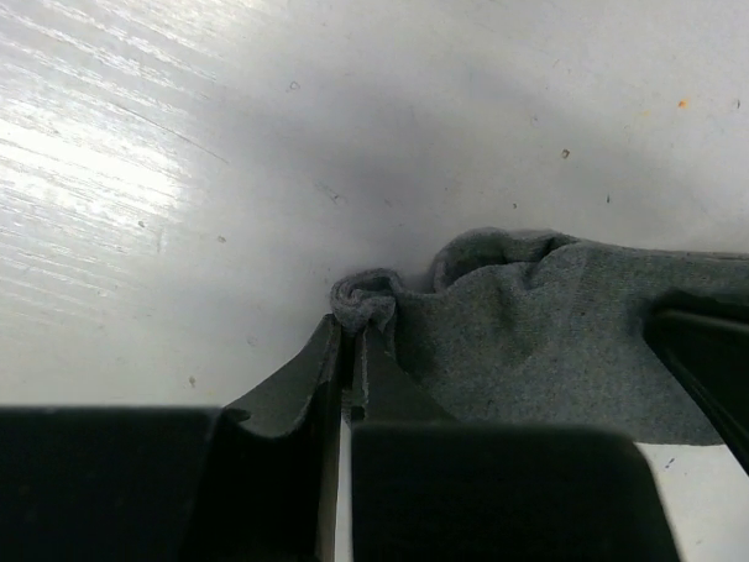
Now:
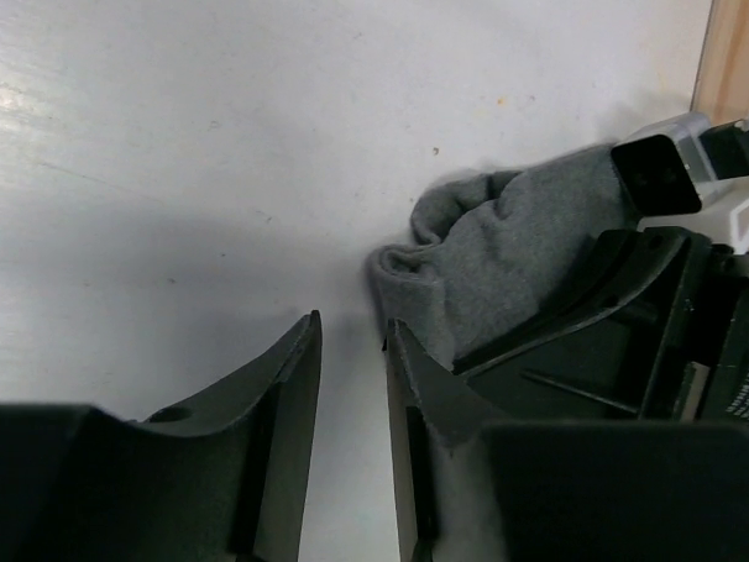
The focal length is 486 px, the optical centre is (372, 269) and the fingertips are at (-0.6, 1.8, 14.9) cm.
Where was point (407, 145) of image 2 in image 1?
[527, 137]
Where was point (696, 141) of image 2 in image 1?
out of view
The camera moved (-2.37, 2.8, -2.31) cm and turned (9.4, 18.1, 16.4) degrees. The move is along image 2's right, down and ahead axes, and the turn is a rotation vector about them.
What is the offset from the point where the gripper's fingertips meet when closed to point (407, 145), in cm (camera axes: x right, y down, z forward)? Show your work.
Same point in image 1: (527, 137)
Lens distortion: small
With the camera's turn undone = (527, 137) rotated by (-9.4, -18.1, -16.4) degrees = (339, 208)
Disparity in x = 339 - 407 = -68 px
Pixels from centre = 339 - 372 = -33 px
Depth = (focal length · move right - pixels from centre · move ahead) / disparity = (486 · (-2.37) - (-33) · (-2.31)) / (-68) = (-1151.82 - 76.23) / (-68) = -1228.05 / (-68) = 18.1 cm
Right of the camera = (x - centre x) · depth / focal length = (407 - 372) · 18.1 / 486 = 1.3 cm
Down from the camera = (y - centre y) · depth / focal length = (145 - 269) · 18.1 / 486 = -4.6 cm
Offset = (right, down, depth) - fingertips = (1.3, -4.6, 18.1) - (-0.6, 1.8, 14.9) = (1.9, -6.4, 3.2) cm
Is that point where the fingertips would close? no
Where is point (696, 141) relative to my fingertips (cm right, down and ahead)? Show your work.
Same point in image 1: out of view, so can't triangulate
Estimated depth ≈ 21.3 cm
Right of the camera ≈ 14.4 cm
Down from the camera ≈ -5.7 cm
Offset = (right, down, depth) - fingertips = (14.4, -5.7, 21.3) - (-0.6, 1.8, 14.9) = (15.0, -7.5, 6.4) cm
Is that point where the fingertips would close? no
